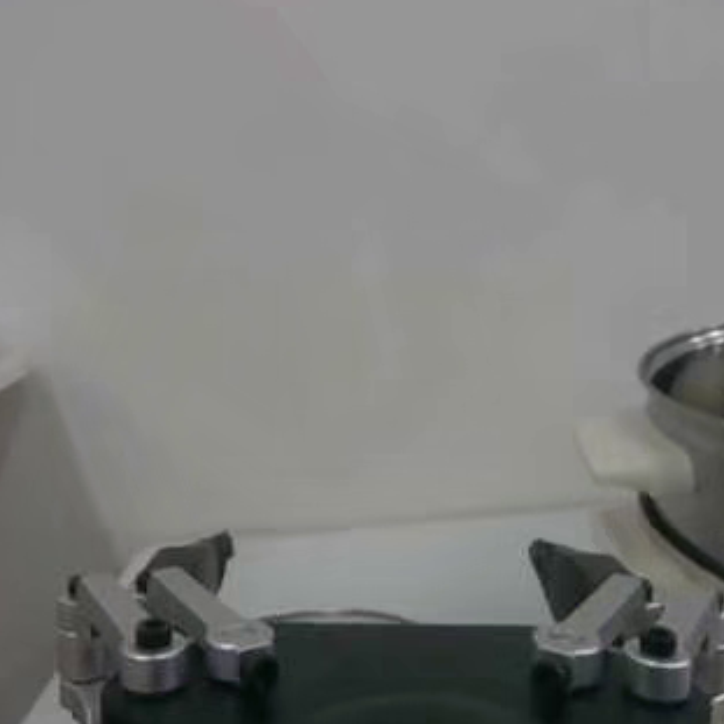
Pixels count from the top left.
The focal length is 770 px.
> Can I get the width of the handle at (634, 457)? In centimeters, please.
4.1 cm
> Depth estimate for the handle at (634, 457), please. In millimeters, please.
356 mm
